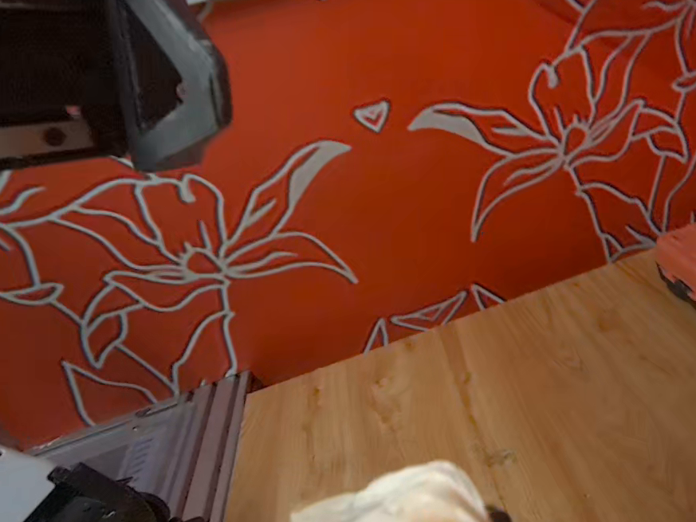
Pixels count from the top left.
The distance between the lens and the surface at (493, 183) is 67.7 centimeters.
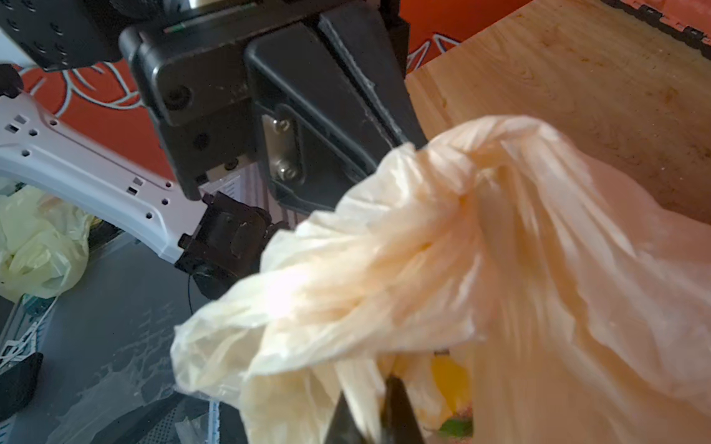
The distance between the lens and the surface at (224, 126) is 13.8 centimeters.
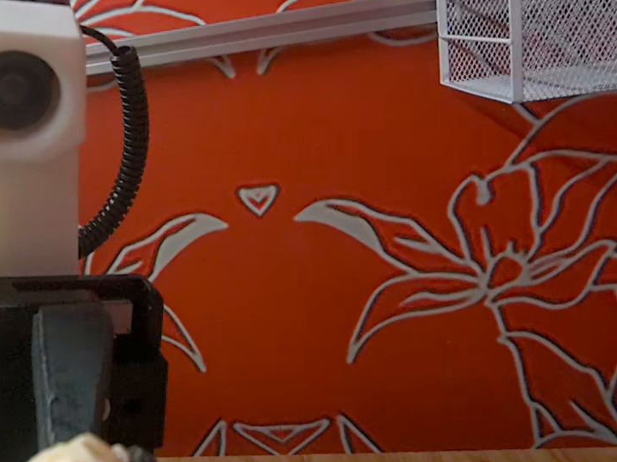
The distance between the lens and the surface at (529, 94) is 48.3 centimeters.
